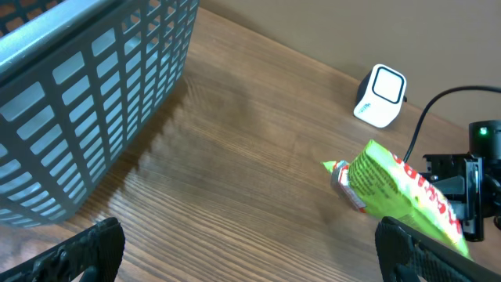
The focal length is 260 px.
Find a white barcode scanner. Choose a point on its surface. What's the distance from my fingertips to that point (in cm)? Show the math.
Where the fingertips would meet: pixel (248, 231), depth: about 9.5 cm
White barcode scanner: pixel (381, 88), depth: about 57.8 cm
Ahead = object depth - fingertip depth = 57.8 - 9.5 = 48.3 cm
Right of the fingertips: about 29.9 cm
Down from the fingertips: about -15.4 cm
Straight-line distance = sqrt(ahead^2 + right^2 + down^2) = sqrt(48.3^2 + 29.9^2 + (-15.4)^2) = 58.9 cm
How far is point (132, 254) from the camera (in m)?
0.328
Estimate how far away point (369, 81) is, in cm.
58.5
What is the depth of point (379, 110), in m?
0.576
